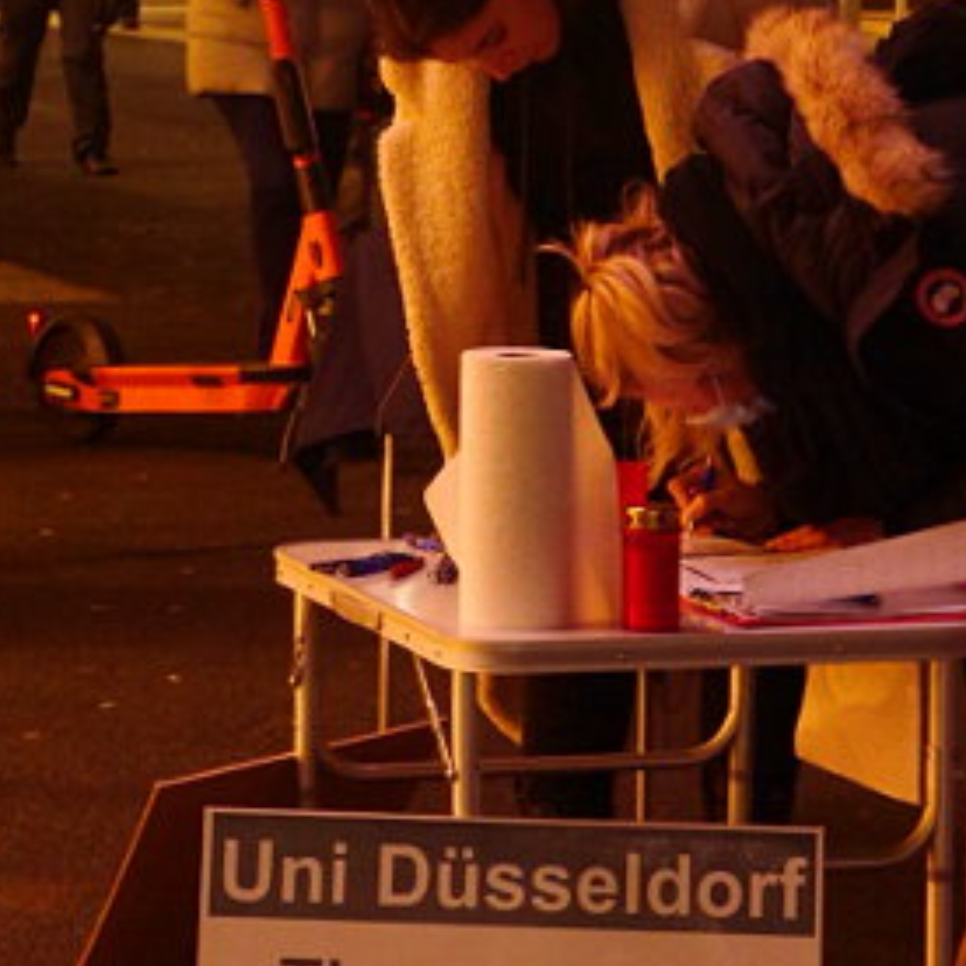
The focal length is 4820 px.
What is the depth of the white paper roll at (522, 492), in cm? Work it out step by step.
Edge pixels: (533, 347), (533, 634)
Physical size ≈ 31.7 cm
Size in pixels = 634 - 347 = 287 px
Depth = focal length * physical size / size in pixels = 4820 * 31.7 / 287 = 532.4 cm
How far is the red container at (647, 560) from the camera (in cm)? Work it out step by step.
Edge pixels: (652, 503), (651, 634)
Physical size ≈ 14.3 cm
Size in pixels = sqrt((652 - 651)^2 + (634 - 503)^2) = 131 px
Depth = focal length * physical size / size in pixels = 4820 * 14.3 / 131 = 526.2 cm
